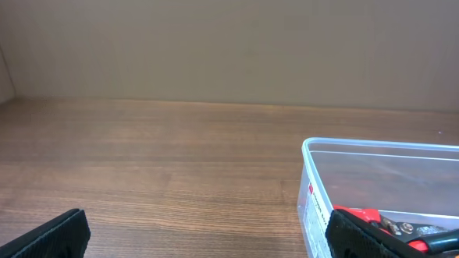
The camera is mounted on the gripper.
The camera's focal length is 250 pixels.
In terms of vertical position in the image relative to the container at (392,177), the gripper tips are further down.
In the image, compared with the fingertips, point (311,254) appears lower.
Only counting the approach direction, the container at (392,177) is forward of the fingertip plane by 17.8 centimeters.
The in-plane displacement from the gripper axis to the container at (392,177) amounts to 22.0 centimeters right and 11.1 centimeters down.
